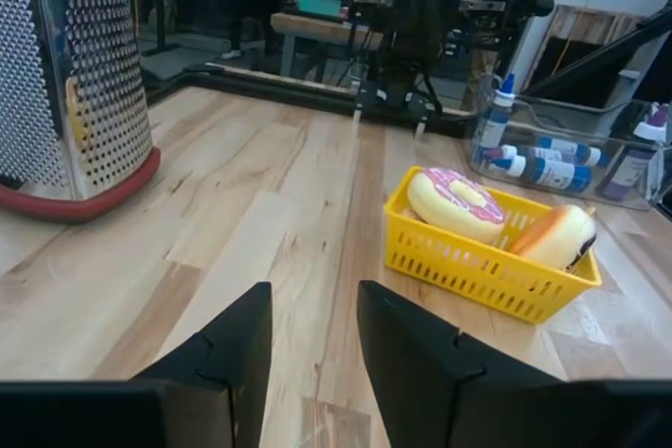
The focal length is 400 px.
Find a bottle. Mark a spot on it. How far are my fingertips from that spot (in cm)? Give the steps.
Where the fingertips would meet: at (320, 298), depth ~ 11.0 cm
Bottle: at (558, 174), depth ~ 52.1 cm
Forward = object depth - fingertip depth = 52.1 - 11.0 = 41.1 cm
Right of the fingertips ~ 35.0 cm
Down from the fingertips ~ -8.9 cm
Distance = sqrt(forward**2 + right**2 + down**2) = sqrt(41.1**2 + 35.0**2 + (-8.9)**2) = 54.7 cm
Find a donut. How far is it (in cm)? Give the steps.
Location: (456, 205)
Opposite edges: (410, 185), (503, 220)
Apparent size = sqrt((503 - 410)**2 + (220 - 185)**2) = 99 px
Actual size ~ 7.9 cm
Depth = focal length * actual size / apparent size = 400 * 7.9 / 99 = 31.9 cm
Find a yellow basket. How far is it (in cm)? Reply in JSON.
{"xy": [519, 286], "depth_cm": 28.9}
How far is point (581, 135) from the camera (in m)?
0.503
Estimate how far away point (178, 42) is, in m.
5.077
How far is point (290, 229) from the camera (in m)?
0.380
